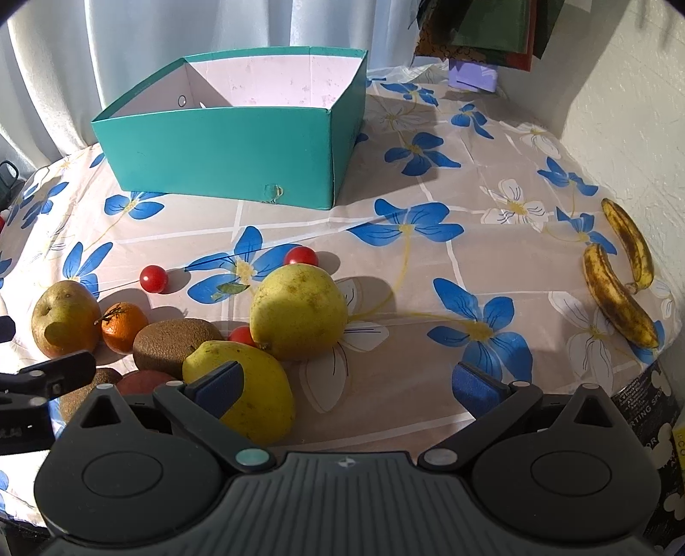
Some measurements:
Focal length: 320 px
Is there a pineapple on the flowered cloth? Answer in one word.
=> No
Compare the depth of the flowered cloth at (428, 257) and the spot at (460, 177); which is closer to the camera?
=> flowered cloth at (428, 257)
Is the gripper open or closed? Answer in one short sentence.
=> The gripper is open.
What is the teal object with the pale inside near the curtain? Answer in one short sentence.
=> It is an open box.
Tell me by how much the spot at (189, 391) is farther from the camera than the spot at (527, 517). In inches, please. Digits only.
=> 2.1
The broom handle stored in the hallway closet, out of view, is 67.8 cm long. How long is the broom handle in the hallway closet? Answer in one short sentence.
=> The broom handle is 67.8 cm long.
